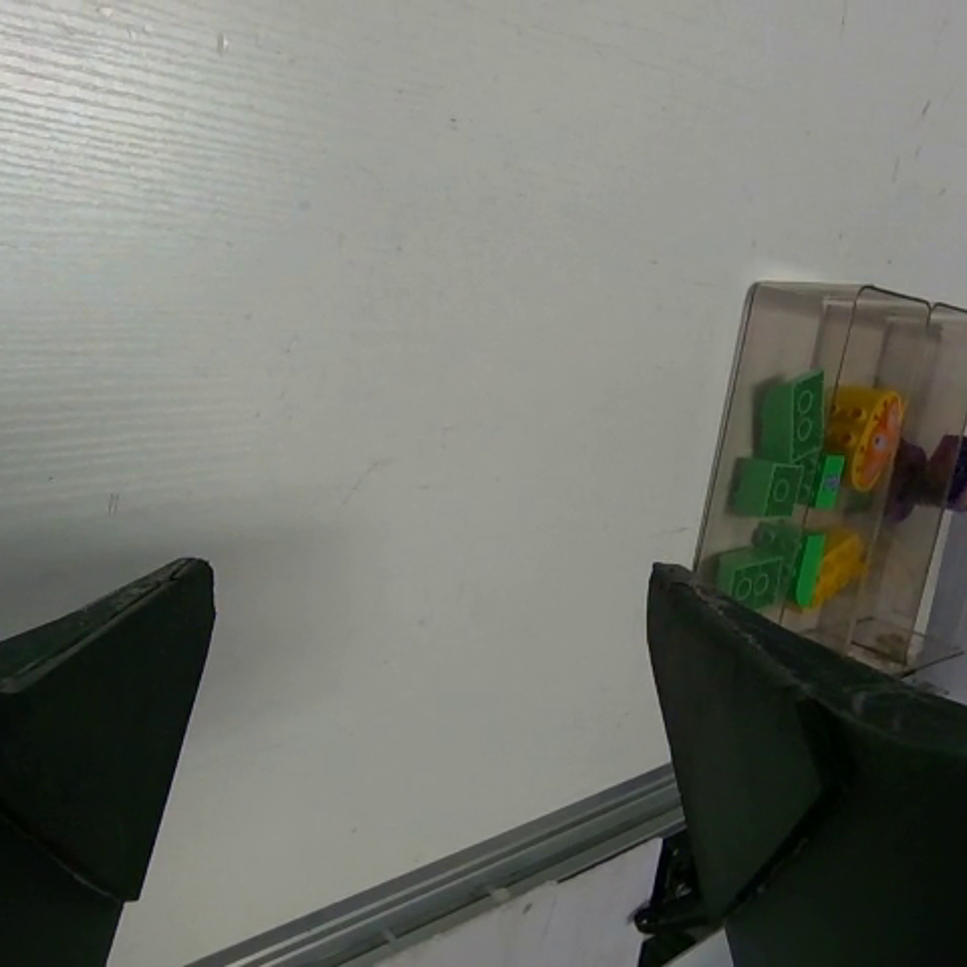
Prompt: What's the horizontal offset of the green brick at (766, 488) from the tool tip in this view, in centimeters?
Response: right by 17.7 centimeters

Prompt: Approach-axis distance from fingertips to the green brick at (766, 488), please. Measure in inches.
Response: around 7.8 inches

